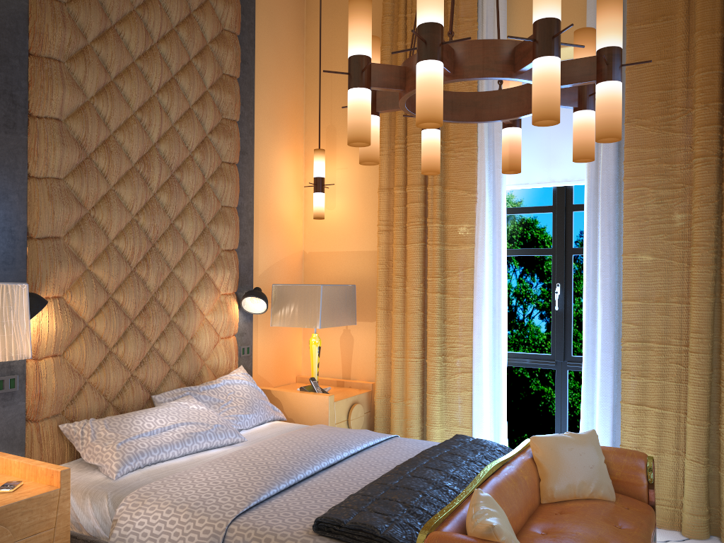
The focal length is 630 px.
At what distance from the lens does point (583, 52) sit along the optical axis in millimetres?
2533

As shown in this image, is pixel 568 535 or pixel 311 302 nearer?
pixel 568 535

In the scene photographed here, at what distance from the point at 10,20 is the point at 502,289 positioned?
316 centimetres

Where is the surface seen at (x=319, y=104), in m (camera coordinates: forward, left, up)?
(4.80, 0.33, 1.38)

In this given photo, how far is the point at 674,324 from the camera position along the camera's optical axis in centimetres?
368

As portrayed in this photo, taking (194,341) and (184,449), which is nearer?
(184,449)

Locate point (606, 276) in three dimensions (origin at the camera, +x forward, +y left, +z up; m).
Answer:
(3.84, -1.49, 0.05)

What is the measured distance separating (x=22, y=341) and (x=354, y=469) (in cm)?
153

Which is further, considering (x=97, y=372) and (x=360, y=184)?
(x=360, y=184)

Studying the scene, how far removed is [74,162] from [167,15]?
1.14 metres

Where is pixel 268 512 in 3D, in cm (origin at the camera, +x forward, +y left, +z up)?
(245, 37, -89)

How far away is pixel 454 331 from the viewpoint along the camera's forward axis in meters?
4.33

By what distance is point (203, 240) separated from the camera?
3.99 m

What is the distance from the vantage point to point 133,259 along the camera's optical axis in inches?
138

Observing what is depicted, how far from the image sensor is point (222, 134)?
4121mm

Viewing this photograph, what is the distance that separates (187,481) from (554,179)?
3.10 m

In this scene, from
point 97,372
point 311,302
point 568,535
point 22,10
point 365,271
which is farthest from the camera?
point 365,271

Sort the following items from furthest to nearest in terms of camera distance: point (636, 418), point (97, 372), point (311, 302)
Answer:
point (311, 302), point (636, 418), point (97, 372)

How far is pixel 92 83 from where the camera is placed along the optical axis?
3.26 meters

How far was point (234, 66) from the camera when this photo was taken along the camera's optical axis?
4216mm

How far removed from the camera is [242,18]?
4.35 m

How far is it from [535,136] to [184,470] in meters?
3.19

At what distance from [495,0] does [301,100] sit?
1.68m
